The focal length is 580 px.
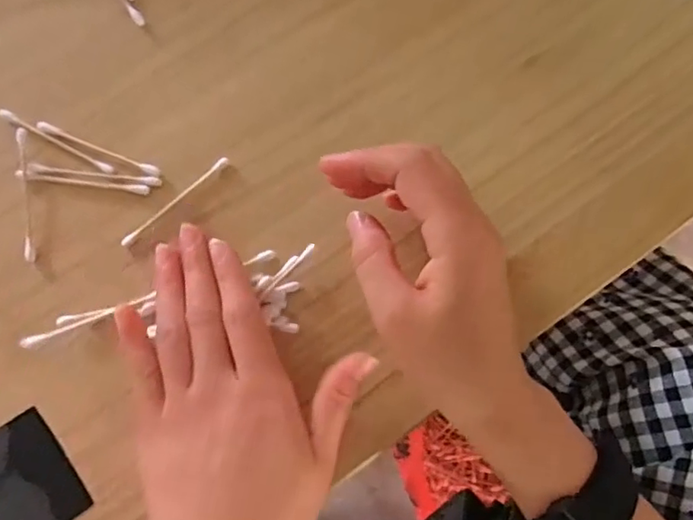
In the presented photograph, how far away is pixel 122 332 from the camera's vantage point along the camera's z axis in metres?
0.293

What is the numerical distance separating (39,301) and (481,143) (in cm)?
25.2

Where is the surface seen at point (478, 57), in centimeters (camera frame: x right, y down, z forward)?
(7.5, -11.3, 32.9)

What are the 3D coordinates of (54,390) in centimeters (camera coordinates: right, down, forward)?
(-15.0, 6.8, 31.2)

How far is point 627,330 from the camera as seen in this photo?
345 mm

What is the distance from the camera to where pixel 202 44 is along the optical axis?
13.48 inches

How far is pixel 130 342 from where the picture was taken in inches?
11.58

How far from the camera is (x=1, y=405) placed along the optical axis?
1.036 feet

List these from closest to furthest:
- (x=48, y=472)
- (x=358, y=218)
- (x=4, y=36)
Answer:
(x=358, y=218)
(x=48, y=472)
(x=4, y=36)

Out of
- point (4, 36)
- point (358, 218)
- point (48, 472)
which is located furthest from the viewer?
point (4, 36)

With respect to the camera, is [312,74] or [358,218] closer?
[358,218]

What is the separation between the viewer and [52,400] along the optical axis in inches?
12.24

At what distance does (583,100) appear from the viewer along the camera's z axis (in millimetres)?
324

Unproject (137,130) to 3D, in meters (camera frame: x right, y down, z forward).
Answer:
(-0.113, -0.070, 0.335)

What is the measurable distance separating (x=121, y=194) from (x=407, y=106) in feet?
0.532

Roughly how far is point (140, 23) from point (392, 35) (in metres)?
0.141

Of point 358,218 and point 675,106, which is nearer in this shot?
point 358,218

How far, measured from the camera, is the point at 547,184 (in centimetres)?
31.7

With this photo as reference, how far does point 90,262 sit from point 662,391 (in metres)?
0.320

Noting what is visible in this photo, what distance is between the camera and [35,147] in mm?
331

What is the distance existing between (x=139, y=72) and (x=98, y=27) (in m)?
0.035

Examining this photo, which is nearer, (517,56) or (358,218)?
(358,218)

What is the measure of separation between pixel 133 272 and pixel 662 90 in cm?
31.1
